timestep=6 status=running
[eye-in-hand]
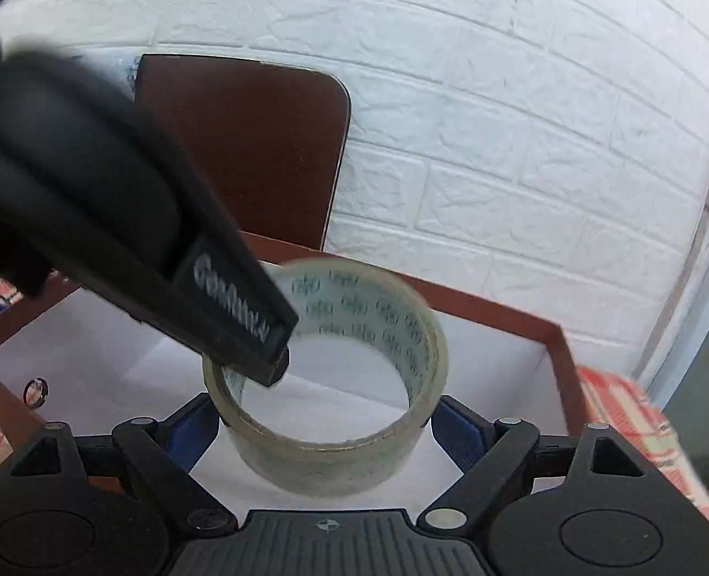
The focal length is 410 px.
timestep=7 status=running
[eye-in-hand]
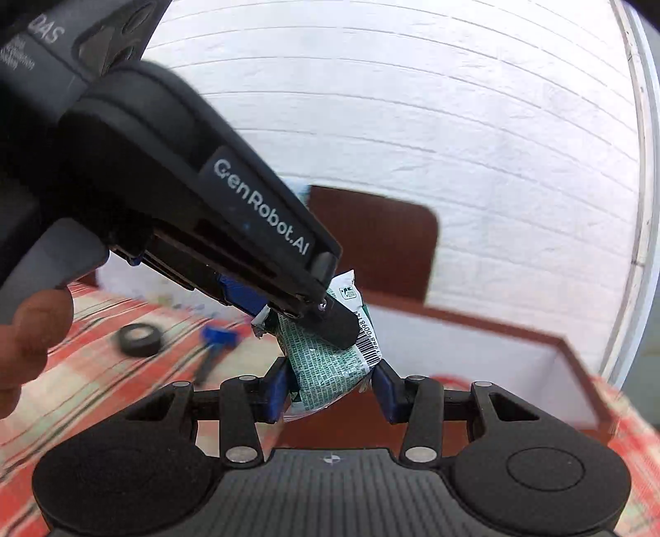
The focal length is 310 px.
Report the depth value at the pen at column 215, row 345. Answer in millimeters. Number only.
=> 372
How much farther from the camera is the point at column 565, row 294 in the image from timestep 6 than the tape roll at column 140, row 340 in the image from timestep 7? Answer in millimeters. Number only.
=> 274
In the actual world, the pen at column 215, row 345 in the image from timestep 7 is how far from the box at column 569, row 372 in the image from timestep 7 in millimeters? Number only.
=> 426
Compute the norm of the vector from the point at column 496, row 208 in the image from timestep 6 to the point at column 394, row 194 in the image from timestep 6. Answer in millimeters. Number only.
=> 152
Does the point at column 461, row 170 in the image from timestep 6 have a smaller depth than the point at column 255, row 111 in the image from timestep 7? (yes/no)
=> No.
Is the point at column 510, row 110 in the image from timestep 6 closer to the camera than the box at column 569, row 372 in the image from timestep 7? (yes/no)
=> No.
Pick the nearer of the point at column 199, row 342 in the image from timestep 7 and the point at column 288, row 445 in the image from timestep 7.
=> point at column 288, row 445 in the image from timestep 7
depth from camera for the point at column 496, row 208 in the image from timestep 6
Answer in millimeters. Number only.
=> 554
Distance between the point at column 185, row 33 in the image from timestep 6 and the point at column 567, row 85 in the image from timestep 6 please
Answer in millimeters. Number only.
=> 549
